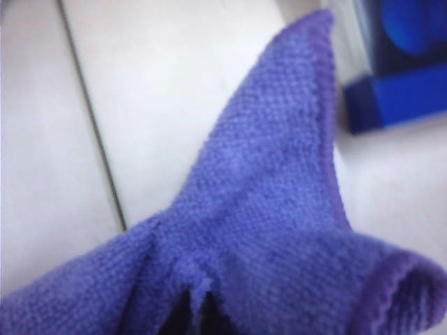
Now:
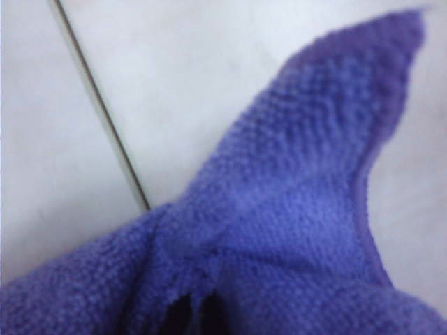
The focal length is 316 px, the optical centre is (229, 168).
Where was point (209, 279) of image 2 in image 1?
moved
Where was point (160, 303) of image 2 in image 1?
moved
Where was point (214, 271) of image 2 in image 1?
moved
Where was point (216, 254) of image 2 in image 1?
moved
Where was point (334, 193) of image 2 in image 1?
moved
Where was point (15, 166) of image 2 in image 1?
out of view
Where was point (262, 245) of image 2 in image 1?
moved
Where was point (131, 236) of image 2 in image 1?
moved
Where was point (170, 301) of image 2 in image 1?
moved
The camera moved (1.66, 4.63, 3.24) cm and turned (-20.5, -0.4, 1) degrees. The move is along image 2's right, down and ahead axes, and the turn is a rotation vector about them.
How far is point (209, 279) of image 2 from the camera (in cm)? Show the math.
Same point in image 1: it moved, so can't triangulate
Depth by eye ≈ 8.8 cm
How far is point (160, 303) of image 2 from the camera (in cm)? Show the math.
Same point in image 1: it moved, so can't triangulate
Depth by eye ≈ 8.6 cm
